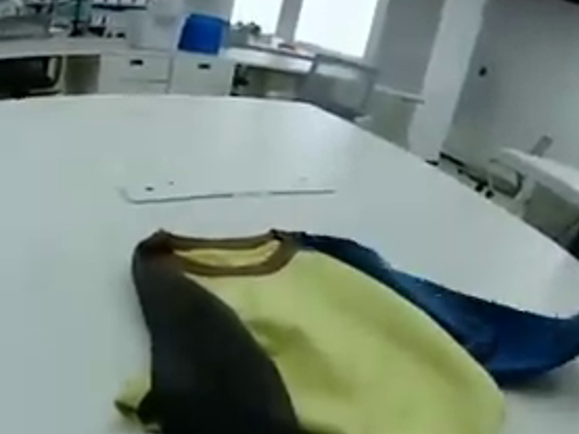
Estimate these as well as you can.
### Give the depth of the brown collar located at (x=279, y=259) relative to the camera.
Approx. 406 mm.

### Let me know the depth of the spot at pixel (x=356, y=132).
Approx. 1104 mm.

### farther from camera: the spot at pixel (x=360, y=46) or the spot at pixel (x=373, y=78)?
The spot at pixel (x=360, y=46).

### From the camera, how far is the spot at pixel (x=473, y=332)?
Approx. 351 mm.

### Say the depth of the spot at pixel (x=394, y=276).
Approx. 395 mm.

### Tell me how far into the scene the spot at pixel (x=308, y=153) sits, measured from the camera.
Approx. 798 mm.

### What's the depth of the spot at pixel (x=508, y=190) in this frame?
Approx. 3069 mm.

### What's the straight distance from the spot at pixel (x=360, y=46) over to the brown collar located at (x=279, y=259)?
Approx. 5992 mm.

